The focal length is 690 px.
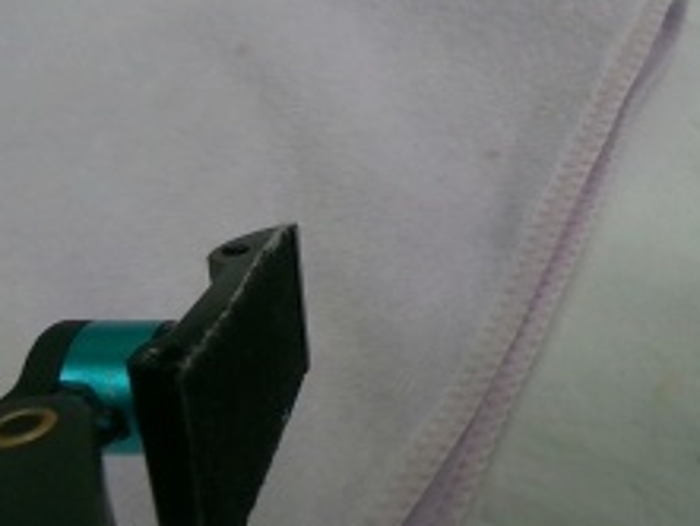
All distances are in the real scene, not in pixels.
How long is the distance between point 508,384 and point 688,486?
3.5cm

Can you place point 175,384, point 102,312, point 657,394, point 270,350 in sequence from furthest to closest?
point 102,312 → point 657,394 → point 270,350 → point 175,384

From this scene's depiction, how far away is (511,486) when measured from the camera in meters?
0.116

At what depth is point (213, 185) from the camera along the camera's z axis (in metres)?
0.165

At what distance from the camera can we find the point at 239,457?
0.082 metres

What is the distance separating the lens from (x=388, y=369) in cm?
13.2

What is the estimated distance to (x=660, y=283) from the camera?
127mm

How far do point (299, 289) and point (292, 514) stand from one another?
44 mm

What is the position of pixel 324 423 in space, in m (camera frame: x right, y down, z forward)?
(-0.004, 0.030, 0.130)

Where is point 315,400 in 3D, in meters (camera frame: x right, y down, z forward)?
(-0.006, 0.026, 0.133)

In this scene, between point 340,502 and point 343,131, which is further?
point 343,131

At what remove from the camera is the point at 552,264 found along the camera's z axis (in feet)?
0.440

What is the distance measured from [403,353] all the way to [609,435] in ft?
0.134

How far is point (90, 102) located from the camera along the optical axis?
0.620 ft

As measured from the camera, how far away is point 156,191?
0.168 meters

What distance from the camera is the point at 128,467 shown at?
116 mm

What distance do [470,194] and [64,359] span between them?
90 millimetres

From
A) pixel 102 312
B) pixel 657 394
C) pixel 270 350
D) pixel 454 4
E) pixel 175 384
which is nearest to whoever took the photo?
pixel 175 384

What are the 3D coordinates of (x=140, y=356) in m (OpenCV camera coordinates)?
(-0.021, 0.009, 0.074)

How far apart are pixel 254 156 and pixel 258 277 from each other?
0.267 feet

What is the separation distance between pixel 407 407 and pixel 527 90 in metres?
0.079

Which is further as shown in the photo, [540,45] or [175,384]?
[540,45]

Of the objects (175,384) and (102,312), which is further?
(102,312)
